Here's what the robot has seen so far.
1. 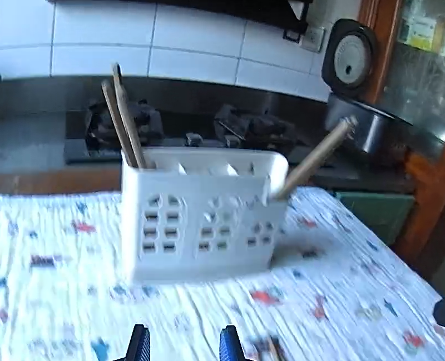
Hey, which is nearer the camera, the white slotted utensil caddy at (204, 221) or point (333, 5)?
I'd say the white slotted utensil caddy at (204, 221).

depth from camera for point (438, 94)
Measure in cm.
Point (438, 94) sits about 108.6 centimetres away.

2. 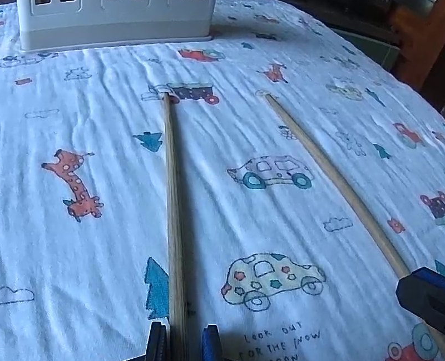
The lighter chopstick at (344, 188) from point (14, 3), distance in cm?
The distance is about 49.1 centimetres.

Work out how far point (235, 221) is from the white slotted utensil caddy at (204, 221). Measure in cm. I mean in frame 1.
Somewhere around 3.7 centimetres.

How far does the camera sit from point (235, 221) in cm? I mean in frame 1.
Close to 37.5 centimetres.

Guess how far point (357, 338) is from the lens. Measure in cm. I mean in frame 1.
It's 35.0 centimetres away.

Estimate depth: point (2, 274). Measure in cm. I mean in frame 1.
33.3 centimetres.

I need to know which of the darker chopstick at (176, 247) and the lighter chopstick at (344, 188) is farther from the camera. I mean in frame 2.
It's the lighter chopstick.

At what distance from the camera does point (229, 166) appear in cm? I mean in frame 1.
Maybe 41.2 centimetres.

